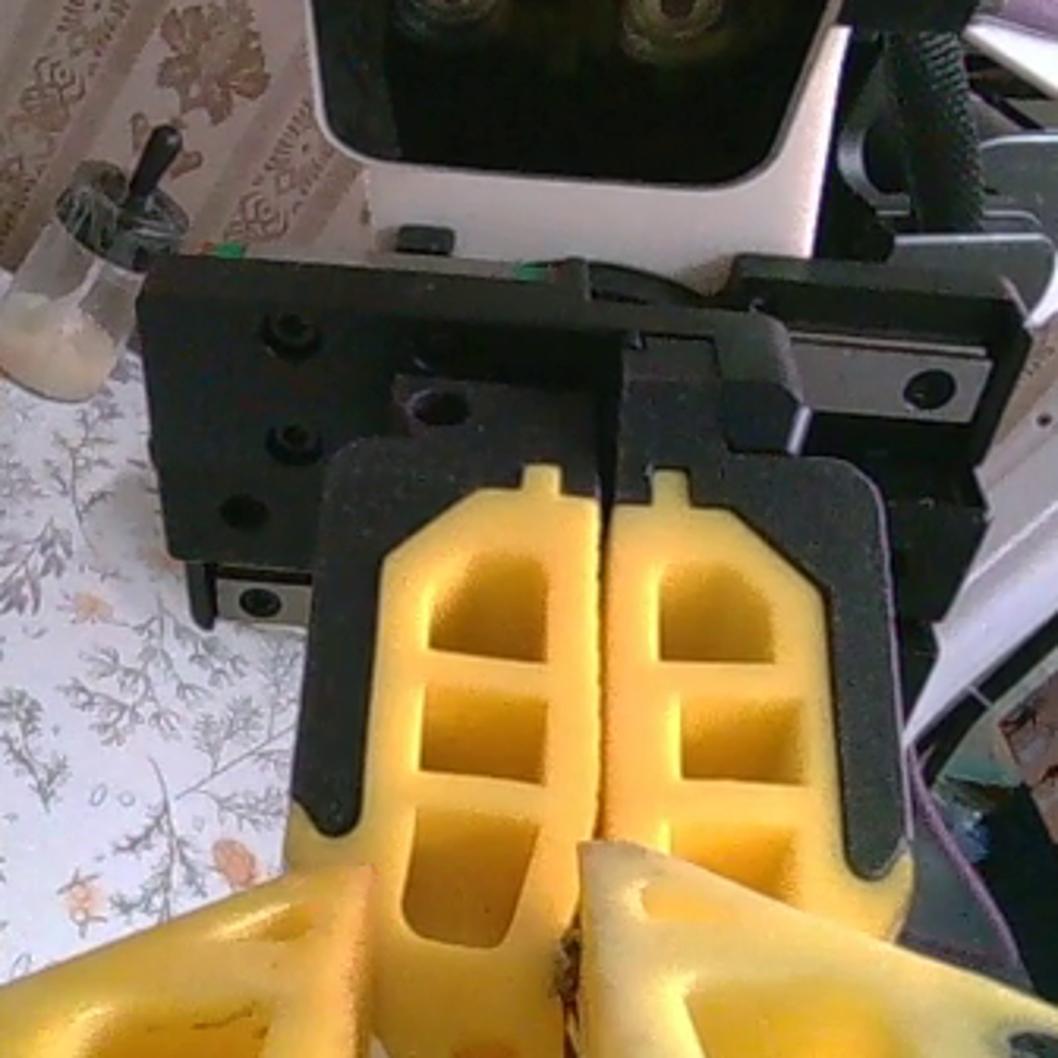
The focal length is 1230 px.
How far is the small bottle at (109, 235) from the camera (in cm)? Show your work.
Actual size: about 15.2 cm
Endpoints: (29, 389), (167, 126)
Size in the image = sqrt((167 - 29)^2 + (389 - 126)^2) = 297 px
Depth = focal length * actual size / size in the image = 1230 * 15.2 / 297 = 62.9 cm
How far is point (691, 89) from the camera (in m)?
0.104
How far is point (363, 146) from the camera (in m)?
0.114
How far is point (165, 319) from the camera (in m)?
0.133
